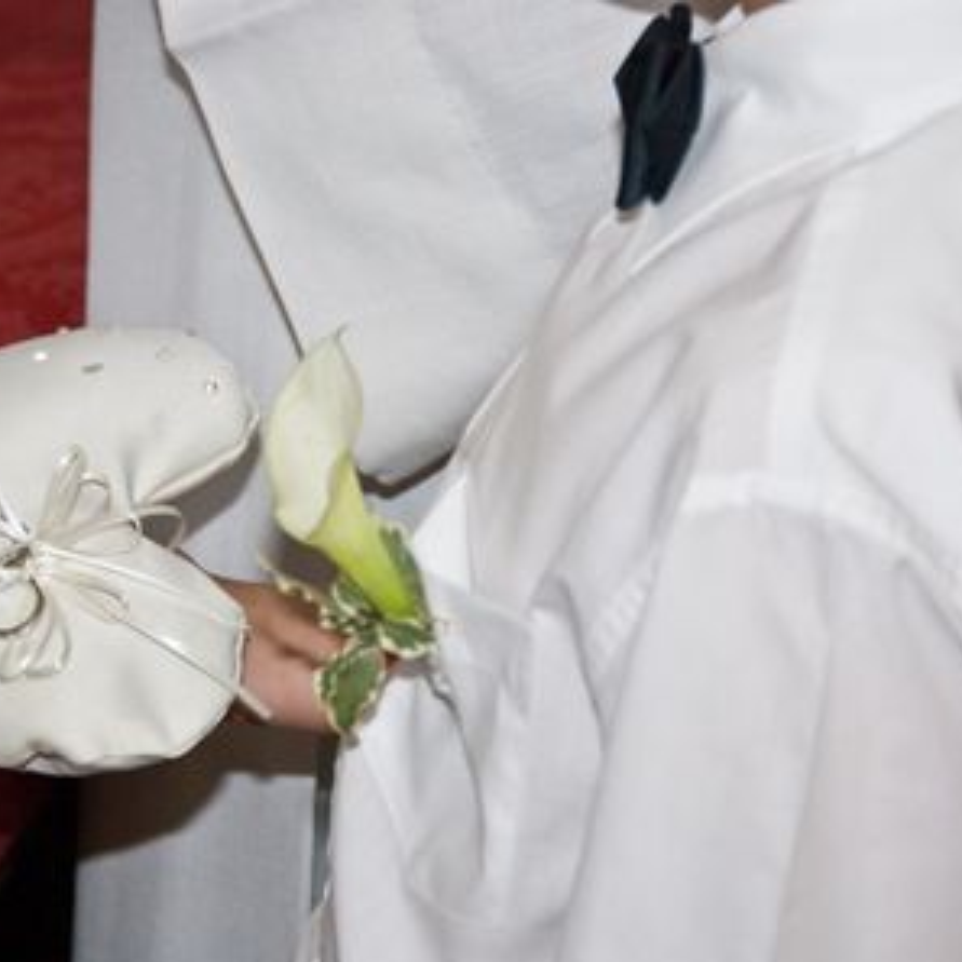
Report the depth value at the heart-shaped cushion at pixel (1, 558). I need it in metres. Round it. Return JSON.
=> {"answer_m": 1.13}
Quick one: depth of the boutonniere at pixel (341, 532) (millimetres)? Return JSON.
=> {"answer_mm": 1061}
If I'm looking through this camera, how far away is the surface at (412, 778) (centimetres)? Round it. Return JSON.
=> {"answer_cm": 115}
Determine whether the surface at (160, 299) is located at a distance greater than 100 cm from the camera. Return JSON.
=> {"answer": true}
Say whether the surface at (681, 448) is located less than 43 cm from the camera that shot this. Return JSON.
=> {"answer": false}
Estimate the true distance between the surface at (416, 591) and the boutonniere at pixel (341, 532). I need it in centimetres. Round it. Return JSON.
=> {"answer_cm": 4}
